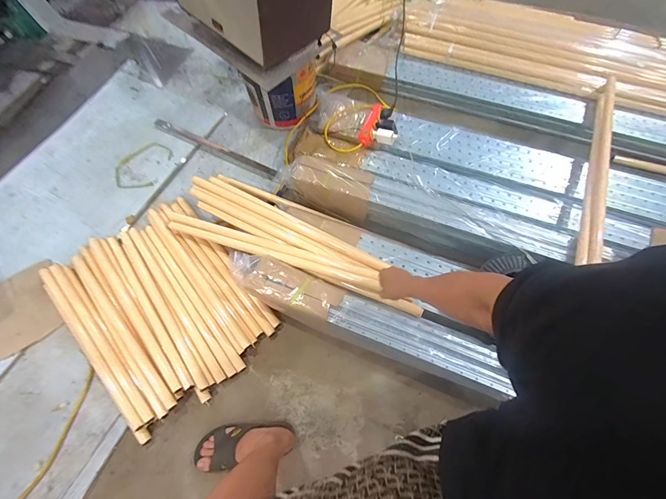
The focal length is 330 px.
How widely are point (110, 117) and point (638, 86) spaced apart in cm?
203.0

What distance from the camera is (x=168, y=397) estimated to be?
861 millimetres

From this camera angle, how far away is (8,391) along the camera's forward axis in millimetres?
909

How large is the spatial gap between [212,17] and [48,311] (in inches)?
39.51

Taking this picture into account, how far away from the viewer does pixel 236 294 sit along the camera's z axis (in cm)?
100.6

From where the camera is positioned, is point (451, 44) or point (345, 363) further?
point (451, 44)

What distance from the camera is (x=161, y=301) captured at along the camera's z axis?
0.99 meters

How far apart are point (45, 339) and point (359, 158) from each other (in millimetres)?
1124

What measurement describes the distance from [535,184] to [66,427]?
5.160ft

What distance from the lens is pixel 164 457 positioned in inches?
33.11

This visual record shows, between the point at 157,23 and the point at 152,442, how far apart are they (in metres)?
1.74

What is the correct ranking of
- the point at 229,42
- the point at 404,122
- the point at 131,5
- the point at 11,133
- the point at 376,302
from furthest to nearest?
1. the point at 131,5
2. the point at 11,133
3. the point at 404,122
4. the point at 229,42
5. the point at 376,302

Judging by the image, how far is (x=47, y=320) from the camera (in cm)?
99.1

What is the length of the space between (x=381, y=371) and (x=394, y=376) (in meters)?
0.04

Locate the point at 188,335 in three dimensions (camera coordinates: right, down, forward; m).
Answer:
(-0.422, 0.252, 0.950)

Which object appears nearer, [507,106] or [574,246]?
[574,246]

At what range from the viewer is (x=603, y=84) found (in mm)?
1226

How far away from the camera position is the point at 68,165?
120.5cm

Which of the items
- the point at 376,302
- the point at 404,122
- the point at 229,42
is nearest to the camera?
the point at 376,302

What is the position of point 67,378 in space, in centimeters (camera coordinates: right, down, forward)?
(-74.8, 36.4, 91.6)

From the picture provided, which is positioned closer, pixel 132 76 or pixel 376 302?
pixel 376 302

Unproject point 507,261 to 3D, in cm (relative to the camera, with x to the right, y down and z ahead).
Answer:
(46.5, 3.4, 86.8)

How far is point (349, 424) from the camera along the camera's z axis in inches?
34.06
